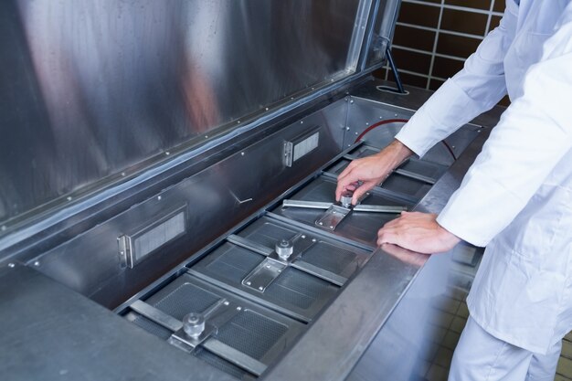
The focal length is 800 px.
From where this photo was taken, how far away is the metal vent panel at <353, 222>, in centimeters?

216.2 cm

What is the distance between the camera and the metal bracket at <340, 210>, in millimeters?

2192 mm

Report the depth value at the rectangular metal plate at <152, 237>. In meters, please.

1.864 m

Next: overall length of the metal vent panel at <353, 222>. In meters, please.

0.377 m

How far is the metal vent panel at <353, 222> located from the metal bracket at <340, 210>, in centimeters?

5.4 cm

